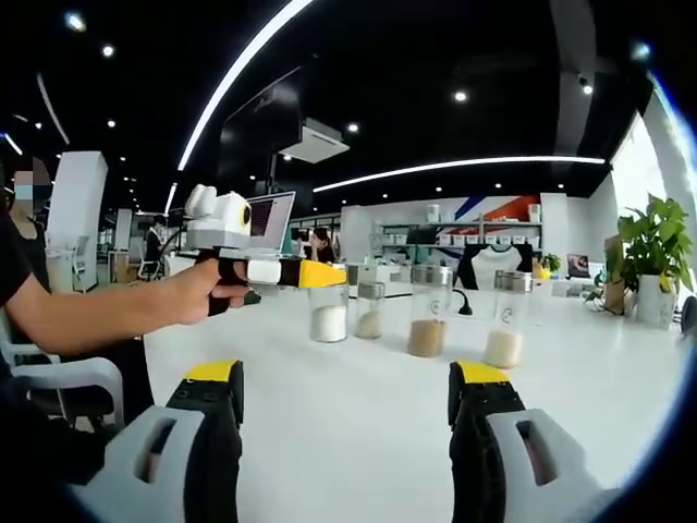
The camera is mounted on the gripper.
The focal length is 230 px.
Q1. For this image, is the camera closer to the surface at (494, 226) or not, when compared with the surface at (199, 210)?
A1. No

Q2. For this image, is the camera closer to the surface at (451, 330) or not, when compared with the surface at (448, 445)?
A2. No

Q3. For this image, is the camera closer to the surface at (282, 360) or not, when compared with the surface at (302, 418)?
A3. No

